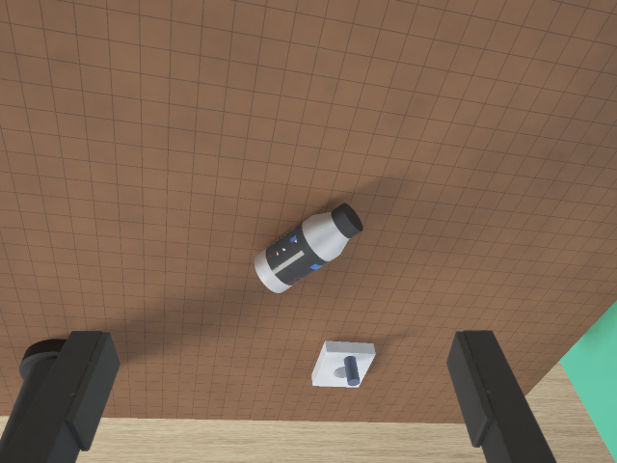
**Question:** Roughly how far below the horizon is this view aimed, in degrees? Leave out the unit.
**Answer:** 48

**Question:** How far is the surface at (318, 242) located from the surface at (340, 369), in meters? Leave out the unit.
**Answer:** 0.269

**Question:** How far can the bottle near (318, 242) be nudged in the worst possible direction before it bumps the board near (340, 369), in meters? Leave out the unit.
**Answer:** 0.141

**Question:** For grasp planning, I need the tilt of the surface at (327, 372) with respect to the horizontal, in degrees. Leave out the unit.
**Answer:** 0

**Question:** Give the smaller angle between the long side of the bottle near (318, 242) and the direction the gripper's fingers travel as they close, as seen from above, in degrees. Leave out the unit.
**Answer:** 42

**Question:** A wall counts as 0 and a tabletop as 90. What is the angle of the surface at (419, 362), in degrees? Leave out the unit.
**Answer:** 90

